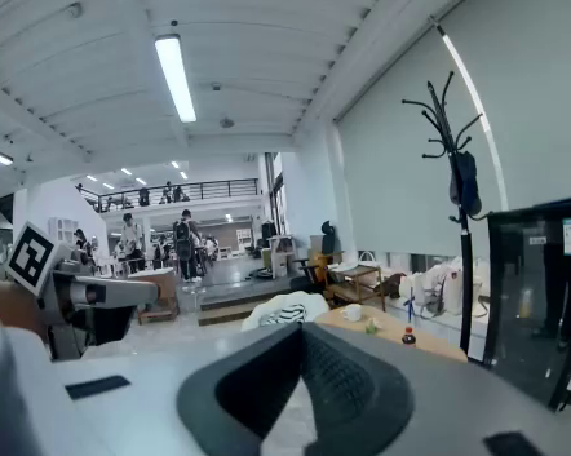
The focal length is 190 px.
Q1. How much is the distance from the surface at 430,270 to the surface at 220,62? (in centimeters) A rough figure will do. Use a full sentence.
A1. A string stretched from the surface at 430,270 to the surface at 220,62 would measure 280 centimeters.

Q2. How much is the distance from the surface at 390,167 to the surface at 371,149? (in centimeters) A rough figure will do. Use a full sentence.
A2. A string stretched from the surface at 390,167 to the surface at 371,149 would measure 37 centimeters.

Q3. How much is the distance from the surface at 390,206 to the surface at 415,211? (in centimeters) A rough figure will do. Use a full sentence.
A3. A string stretched from the surface at 390,206 to the surface at 415,211 would measure 30 centimeters.

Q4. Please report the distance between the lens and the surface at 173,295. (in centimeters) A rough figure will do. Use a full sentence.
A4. The z-distance from the camera to the surface at 173,295 is 284 centimeters.

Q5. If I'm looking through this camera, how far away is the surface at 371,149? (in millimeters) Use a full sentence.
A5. In camera coordinates, the surface at 371,149 has a depth of 1913 millimeters.

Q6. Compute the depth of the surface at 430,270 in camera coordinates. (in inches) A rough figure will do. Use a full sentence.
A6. Seen from the camera, the surface at 430,270 lies at a depth of 49 inches.

